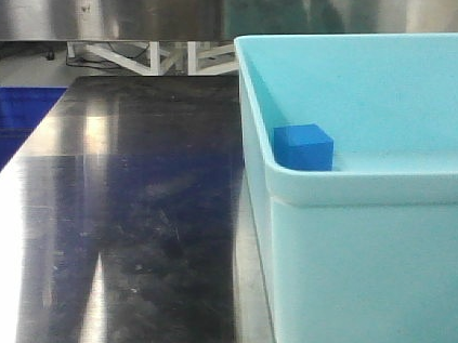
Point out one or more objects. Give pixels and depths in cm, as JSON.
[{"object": "stainless steel shelf rail", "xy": [17, 15], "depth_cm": 63.9}, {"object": "blue foam cube", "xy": [309, 146], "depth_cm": 38.2}, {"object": "white metal frame", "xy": [152, 57], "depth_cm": 288.5}]
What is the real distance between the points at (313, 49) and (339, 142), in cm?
8.0
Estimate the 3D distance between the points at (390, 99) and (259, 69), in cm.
10.9
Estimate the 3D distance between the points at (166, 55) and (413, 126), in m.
2.96
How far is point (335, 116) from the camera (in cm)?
43.3
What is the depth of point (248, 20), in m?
0.64
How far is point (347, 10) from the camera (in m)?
0.64
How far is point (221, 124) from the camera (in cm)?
69.4
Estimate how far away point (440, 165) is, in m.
0.43
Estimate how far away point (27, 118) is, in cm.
146.2
